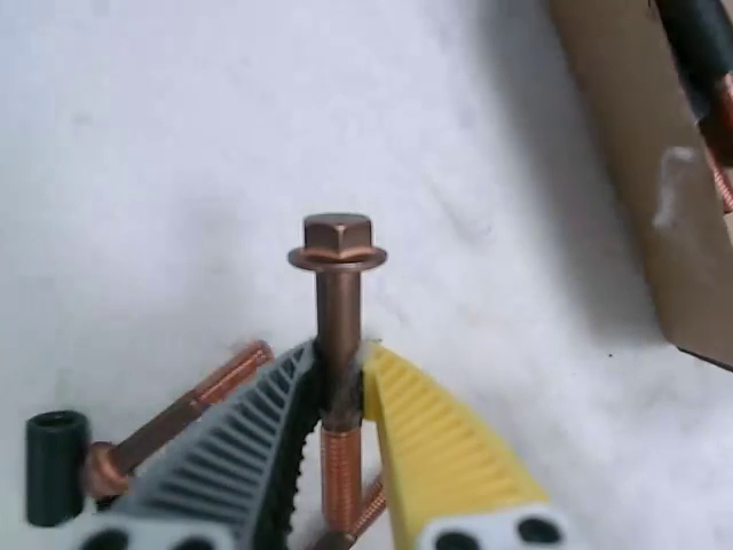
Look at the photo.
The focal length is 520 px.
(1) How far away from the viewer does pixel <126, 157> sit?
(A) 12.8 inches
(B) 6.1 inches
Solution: (B) 6.1 inches
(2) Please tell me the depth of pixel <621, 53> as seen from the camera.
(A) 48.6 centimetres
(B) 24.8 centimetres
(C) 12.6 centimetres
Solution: (C) 12.6 centimetres
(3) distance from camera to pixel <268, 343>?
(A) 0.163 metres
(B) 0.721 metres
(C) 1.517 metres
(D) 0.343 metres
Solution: (A) 0.163 metres
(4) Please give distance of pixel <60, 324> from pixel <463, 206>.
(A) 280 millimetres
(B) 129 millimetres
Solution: (B) 129 millimetres
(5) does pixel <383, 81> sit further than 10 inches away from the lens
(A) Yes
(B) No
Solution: (B) No
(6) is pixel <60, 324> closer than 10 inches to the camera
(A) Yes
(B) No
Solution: (A) Yes
